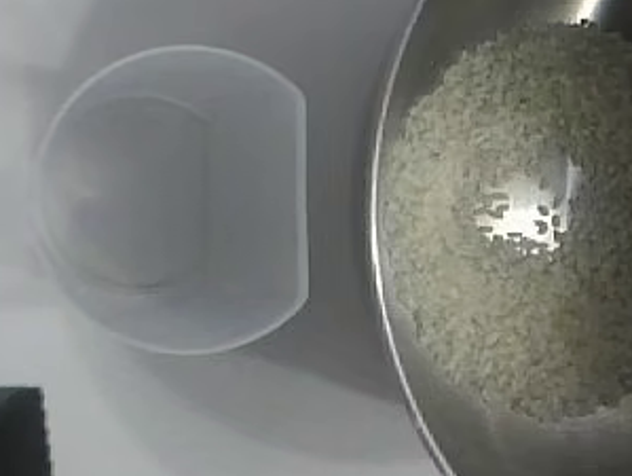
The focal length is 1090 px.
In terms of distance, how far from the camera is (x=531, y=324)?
0.346m

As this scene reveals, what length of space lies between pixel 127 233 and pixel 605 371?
158mm

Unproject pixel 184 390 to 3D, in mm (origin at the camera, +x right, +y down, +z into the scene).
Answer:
(-39, 45, 335)

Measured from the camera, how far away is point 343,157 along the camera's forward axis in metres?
0.346

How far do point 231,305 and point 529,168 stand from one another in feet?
0.338

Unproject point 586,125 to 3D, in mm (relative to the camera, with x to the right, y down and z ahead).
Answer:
(88, -36, 347)

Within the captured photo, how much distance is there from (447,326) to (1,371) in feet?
0.427

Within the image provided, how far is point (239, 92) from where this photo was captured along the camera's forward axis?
0.335 metres

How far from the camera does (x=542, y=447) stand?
0.337 metres

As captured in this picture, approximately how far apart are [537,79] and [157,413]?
15.6cm

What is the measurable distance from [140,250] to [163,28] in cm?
6.6

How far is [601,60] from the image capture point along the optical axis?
346mm

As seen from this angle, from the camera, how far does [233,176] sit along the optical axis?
33.6cm

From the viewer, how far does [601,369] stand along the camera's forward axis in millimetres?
352

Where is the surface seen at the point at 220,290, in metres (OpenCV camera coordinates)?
(-0.028, 0.016, 0.336)

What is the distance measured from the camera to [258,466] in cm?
34.2

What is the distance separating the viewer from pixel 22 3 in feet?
1.049

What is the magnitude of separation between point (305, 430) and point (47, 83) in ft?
0.424
